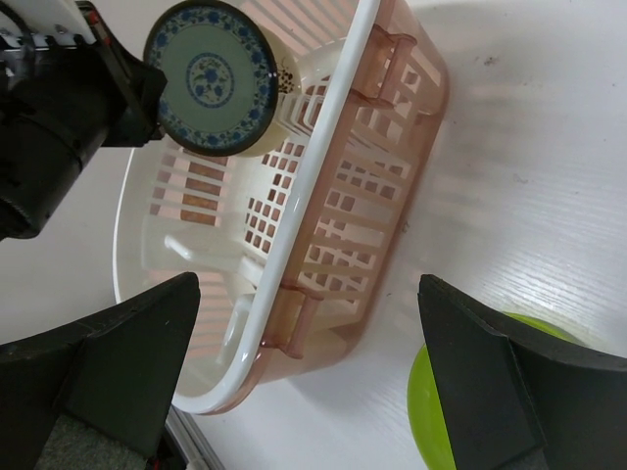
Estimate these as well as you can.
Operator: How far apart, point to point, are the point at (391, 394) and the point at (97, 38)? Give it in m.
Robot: 0.36 meters
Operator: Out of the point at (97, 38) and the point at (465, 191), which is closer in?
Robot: The point at (97, 38)
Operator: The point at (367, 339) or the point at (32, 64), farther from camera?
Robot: The point at (367, 339)
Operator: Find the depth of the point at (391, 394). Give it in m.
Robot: 0.36 meters
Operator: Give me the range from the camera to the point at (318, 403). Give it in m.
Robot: 0.41 meters
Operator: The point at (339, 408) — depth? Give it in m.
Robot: 0.39 meters
